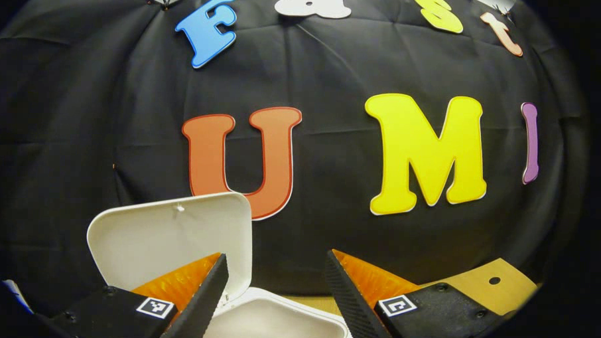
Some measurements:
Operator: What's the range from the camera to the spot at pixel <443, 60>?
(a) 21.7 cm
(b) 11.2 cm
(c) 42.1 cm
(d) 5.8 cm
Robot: (c) 42.1 cm
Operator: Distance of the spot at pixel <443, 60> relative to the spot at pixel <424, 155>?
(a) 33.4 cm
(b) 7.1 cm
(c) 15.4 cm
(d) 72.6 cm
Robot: (a) 33.4 cm
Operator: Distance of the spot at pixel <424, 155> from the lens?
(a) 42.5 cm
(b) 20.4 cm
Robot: (a) 42.5 cm
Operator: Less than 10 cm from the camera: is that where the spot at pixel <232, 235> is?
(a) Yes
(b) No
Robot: (b) No
